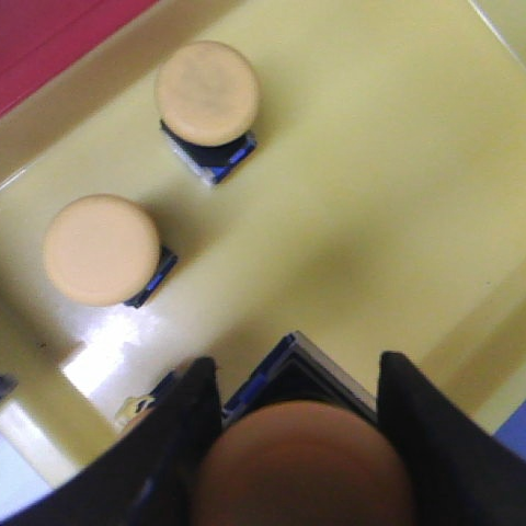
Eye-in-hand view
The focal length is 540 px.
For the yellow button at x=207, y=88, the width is 3.7 centimeters.
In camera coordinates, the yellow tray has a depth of 29.0 centimeters.
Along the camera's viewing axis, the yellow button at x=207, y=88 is 20.1 centimeters out.
